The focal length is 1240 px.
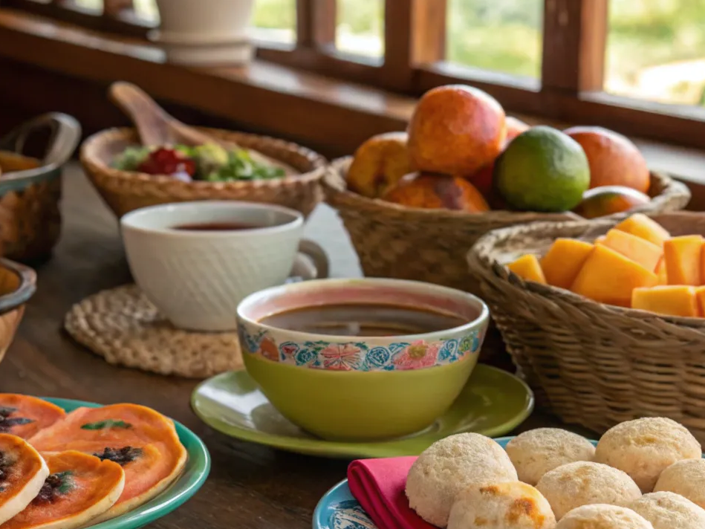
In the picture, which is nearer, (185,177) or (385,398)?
(385,398)

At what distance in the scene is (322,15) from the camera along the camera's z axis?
2878 mm

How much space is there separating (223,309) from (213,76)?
171cm

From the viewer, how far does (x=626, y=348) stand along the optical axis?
81cm

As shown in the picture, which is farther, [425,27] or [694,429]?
[425,27]

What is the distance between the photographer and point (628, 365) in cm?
82

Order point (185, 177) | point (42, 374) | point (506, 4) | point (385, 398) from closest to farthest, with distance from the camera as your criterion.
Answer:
point (385, 398) < point (42, 374) < point (185, 177) < point (506, 4)

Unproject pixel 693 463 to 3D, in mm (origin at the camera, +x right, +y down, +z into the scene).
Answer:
(170, 99, 618)

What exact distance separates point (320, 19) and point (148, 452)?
225 centimetres

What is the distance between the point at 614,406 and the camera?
85 centimetres

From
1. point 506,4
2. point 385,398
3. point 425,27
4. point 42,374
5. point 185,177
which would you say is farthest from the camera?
point 506,4

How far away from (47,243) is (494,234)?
616 mm

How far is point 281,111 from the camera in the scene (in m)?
2.53

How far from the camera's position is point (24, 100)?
4254 millimetres

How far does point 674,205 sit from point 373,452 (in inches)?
18.1

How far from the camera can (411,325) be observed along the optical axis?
881mm

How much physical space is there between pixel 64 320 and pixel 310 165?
1.30 feet

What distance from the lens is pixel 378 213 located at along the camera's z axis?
1065 mm

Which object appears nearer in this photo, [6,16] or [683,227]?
[683,227]

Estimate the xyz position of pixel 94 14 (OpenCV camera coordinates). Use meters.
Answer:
(-0.78, -0.76, 3.76)

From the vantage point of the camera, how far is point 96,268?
1393mm

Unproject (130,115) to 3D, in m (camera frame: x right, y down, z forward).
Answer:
(-0.28, -0.19, 1.54)

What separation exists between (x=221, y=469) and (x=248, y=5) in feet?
6.48
